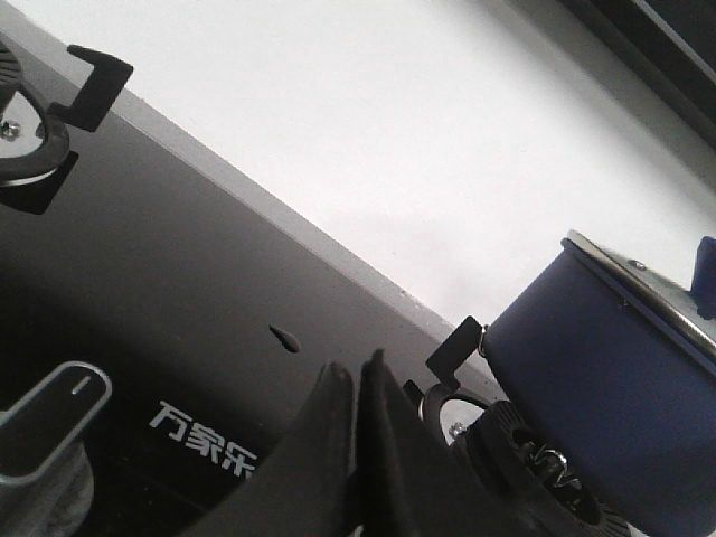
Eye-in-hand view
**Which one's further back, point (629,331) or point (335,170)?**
Point (335,170).

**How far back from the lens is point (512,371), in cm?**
30.6 cm.

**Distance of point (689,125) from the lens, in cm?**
53.6 cm.

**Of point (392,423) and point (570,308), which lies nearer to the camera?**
Point (392,423).

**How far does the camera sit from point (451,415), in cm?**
37.0 cm.

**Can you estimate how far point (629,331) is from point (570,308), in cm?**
3.4 cm.

